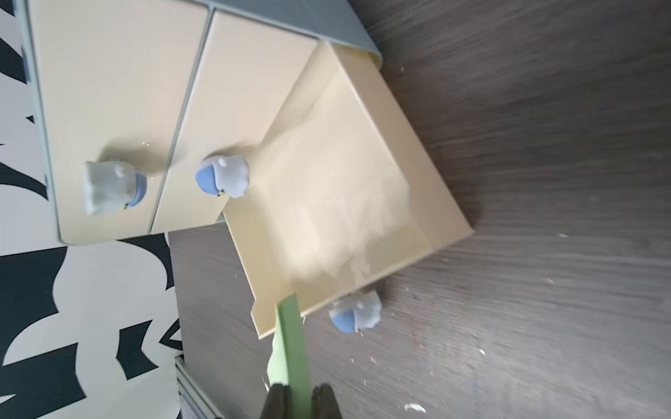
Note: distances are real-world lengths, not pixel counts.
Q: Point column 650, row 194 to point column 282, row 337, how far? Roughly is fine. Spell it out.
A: one hundred thirty-nine millimetres
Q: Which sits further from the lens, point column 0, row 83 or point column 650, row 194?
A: point column 0, row 83
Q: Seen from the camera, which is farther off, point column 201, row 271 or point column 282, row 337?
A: point column 201, row 271
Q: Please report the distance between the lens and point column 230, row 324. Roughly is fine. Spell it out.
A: four hundred four millimetres
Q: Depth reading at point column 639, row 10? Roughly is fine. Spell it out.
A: one hundred nineteen millimetres
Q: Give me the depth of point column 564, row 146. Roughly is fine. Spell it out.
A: one hundred thirty-seven millimetres
